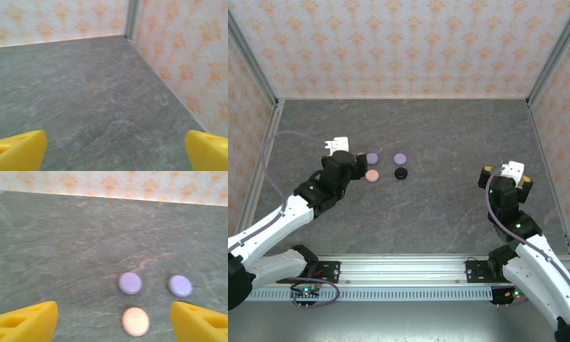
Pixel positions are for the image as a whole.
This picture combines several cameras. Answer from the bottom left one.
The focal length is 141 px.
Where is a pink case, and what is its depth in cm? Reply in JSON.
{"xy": [135, 321], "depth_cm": 25.1}
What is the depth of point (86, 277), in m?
0.317
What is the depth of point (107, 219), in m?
0.434
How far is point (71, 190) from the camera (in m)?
0.505
